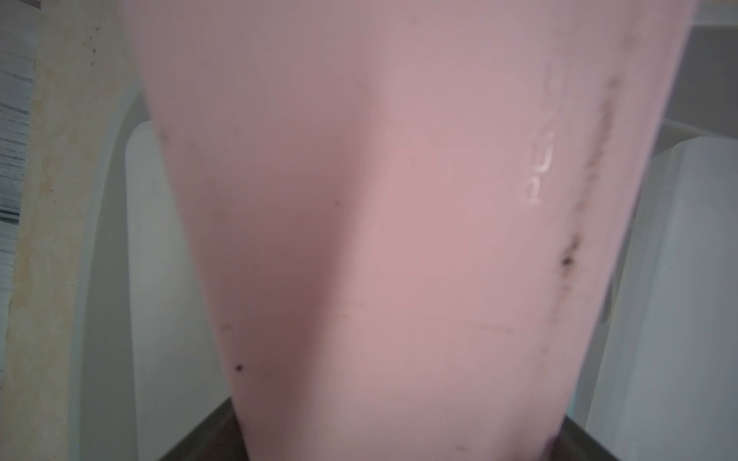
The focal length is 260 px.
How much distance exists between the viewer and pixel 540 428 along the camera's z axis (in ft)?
0.203

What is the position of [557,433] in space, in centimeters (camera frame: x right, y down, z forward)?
(4.6, 4.6, 6.6)

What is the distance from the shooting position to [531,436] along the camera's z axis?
0.062 meters

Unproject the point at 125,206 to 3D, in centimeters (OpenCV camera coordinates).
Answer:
(-15.0, -2.1, 15.3)

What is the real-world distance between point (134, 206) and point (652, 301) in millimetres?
319

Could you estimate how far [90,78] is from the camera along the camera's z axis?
26.3 cm

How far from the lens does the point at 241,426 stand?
71 mm

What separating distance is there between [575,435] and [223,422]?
3.59 inches

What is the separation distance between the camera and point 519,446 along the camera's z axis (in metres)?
0.062

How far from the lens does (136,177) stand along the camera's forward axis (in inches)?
5.87

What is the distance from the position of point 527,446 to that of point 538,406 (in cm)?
1.0

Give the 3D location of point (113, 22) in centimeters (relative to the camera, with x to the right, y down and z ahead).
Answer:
(-26.3, -20.6, 25.8)

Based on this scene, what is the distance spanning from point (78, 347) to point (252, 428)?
166 mm

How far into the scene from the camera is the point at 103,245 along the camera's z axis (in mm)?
150

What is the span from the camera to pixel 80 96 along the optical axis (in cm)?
26.5

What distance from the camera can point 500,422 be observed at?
0.201 ft
